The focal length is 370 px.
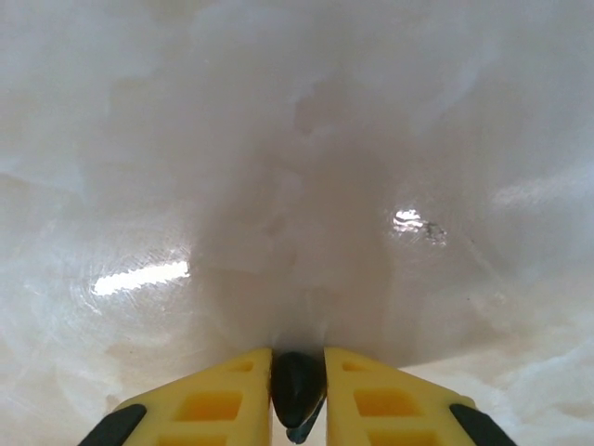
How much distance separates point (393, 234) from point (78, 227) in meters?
0.065

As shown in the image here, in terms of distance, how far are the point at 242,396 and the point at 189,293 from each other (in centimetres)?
2.6

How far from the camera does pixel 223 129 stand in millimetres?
66

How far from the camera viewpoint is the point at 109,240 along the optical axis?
76 mm

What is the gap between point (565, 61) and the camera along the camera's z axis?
6.3 centimetres

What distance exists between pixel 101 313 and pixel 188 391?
31mm

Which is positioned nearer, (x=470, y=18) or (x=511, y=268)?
(x=470, y=18)

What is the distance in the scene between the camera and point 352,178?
71mm

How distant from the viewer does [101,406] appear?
98 millimetres

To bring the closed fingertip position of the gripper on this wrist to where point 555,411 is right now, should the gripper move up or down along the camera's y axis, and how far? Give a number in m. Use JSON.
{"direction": "down", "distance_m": 0.017}

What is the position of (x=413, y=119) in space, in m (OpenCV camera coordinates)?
(0.021, -0.020, 0.067)

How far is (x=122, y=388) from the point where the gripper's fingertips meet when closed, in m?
0.047

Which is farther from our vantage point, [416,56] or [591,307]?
[591,307]

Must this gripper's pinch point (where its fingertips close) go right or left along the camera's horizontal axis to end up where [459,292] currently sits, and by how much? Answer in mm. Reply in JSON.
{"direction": "right", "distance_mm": 37}

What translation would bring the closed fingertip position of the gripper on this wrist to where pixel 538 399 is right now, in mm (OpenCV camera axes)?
(67, 13, 8)

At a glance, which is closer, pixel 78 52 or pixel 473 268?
pixel 78 52

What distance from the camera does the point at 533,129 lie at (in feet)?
0.223

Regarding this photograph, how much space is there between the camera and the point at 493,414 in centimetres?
10.4

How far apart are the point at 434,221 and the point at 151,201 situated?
0.058 metres

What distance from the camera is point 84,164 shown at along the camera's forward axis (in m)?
0.068

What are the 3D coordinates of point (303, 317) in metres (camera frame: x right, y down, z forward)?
(0.002, 0.021, 0.086)

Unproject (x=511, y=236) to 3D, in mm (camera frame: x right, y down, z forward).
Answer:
(46, 2, 78)

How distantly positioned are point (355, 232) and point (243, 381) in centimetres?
3.8

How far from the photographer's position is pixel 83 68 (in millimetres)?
61

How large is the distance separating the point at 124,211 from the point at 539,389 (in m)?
0.115
